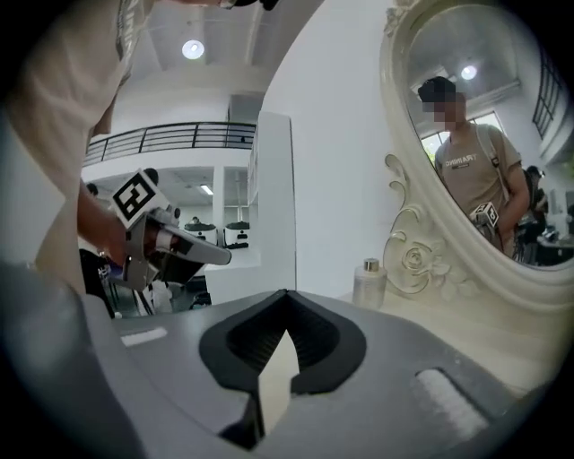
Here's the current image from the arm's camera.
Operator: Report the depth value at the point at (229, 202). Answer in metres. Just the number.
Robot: 4.22
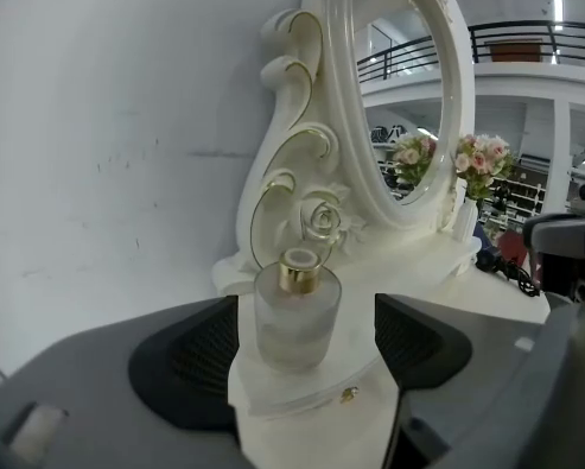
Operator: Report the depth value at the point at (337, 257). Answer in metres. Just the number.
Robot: 0.26
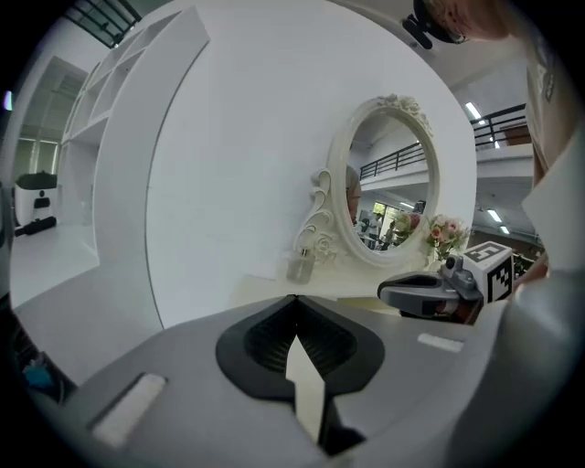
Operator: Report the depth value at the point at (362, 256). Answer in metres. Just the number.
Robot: 0.45
